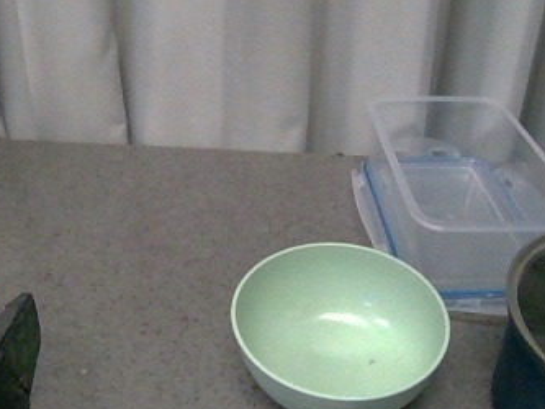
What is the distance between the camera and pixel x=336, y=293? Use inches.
18
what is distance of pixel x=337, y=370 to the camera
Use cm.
43
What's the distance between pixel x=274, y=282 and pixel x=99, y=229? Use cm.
19
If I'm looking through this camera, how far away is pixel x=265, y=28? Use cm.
60
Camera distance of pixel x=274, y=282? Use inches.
18
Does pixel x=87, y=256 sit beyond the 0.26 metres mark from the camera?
Yes
